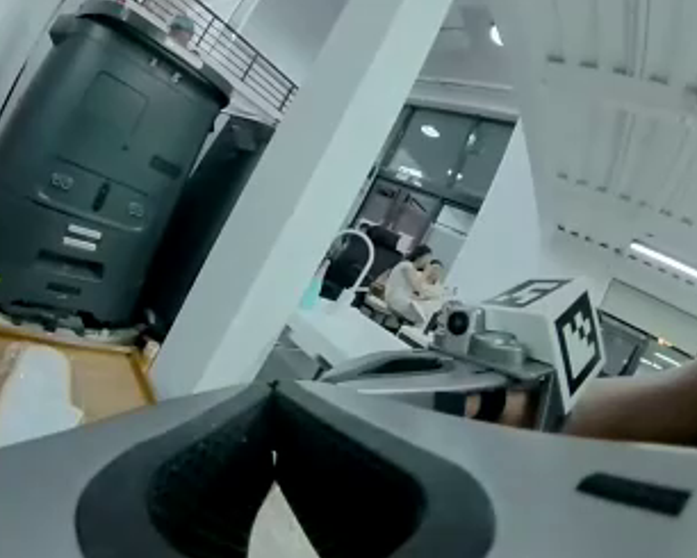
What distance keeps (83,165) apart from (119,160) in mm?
102

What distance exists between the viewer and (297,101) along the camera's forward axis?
95.0 cm

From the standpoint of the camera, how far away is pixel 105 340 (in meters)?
0.932

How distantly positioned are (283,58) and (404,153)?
306.7cm

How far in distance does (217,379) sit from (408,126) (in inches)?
276.80

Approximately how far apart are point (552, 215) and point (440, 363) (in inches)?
210.30

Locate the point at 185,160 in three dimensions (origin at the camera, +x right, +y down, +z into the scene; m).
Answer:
(-0.496, -0.362, 0.929)

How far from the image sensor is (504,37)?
77.69 inches

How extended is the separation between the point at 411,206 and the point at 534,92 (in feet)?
13.618

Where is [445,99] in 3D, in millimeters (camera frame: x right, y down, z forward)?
(1890, -3206, 5794)

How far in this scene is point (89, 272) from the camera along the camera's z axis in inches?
32.77

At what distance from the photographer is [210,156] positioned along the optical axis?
1.260 meters

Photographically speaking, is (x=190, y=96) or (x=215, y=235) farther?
(x=215, y=235)

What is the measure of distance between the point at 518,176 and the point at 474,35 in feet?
7.720

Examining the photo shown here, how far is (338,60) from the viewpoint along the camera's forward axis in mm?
897

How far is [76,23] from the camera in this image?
535mm

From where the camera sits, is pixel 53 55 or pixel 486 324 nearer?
pixel 486 324

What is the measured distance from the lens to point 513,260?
5302mm

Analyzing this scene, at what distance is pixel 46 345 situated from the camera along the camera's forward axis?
42.2cm

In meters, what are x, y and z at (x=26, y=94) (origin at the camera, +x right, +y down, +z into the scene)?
(-0.821, -0.462, 0.555)

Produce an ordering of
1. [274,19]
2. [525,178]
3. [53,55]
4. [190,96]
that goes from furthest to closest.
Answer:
1. [525,178]
2. [274,19]
3. [190,96]
4. [53,55]

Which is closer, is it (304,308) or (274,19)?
(304,308)

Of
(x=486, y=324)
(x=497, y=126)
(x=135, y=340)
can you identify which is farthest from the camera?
(x=497, y=126)
